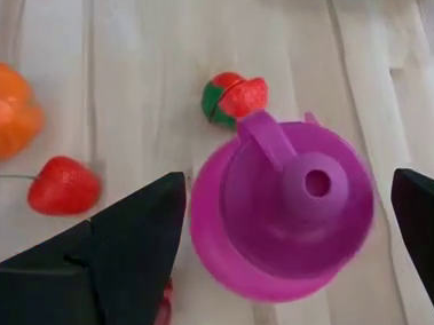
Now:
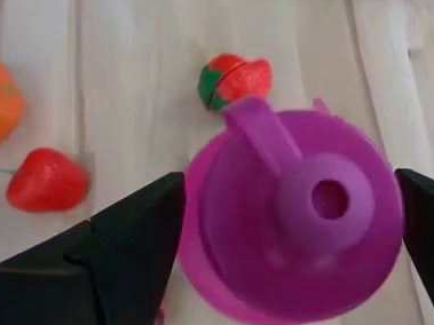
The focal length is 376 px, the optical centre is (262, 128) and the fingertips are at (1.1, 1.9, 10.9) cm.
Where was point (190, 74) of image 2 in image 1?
[193, 90]
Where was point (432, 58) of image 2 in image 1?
[411, 76]
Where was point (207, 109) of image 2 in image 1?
[210, 122]
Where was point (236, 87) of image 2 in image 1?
[236, 102]
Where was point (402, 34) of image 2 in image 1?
[384, 54]
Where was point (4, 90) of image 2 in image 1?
[27, 104]
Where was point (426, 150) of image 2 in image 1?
[407, 159]
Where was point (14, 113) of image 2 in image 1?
[34, 125]
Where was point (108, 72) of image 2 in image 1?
[118, 87]
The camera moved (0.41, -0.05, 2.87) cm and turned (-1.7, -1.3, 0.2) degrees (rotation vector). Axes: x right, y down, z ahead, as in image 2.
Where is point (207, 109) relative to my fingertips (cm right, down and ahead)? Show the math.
In image 1: (210, 122)
Lens distortion: small, but the parallax is too slight for a reliable depth
Estimated depth ≈ 25.2 cm
Right of the camera = (x - centre x) * depth / focal length = (207 - 262) * 25.2 / 376 = -3.7 cm
Down from the camera = (y - centre y) * depth / focal length = (109 - 128) * 25.2 / 376 = -1.3 cm
Offset = (right, down, depth) - fingertips = (-3.7, -1.3, 25.2) - (1.1, 1.9, 10.9) = (-4.8, -3.2, 14.3) cm
Is that point where the fingertips would close? no
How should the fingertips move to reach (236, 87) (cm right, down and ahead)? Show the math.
In image 1: (236, 102)
Lens distortion: small
Corrected for the turn = (236, 102) rotated by (1.7, 1.3, -0.2) degrees = (244, 91)
Disparity in x = 244 - 236 = 8 px, too small to triangulate
Estimated depth ≈ 23.7 cm
Right of the camera = (x - centre x) * depth / focal length = (236 - 262) * 23.7 / 376 = -1.6 cm
Down from the camera = (y - centre y) * depth / focal length = (87 - 128) * 23.7 / 376 = -2.6 cm
Offset = (right, down, depth) - fingertips = (-1.6, -2.6, 23.7) - (1.1, 1.9, 10.9) = (-2.7, -4.5, 12.8) cm
Is that point where the fingertips would close? no
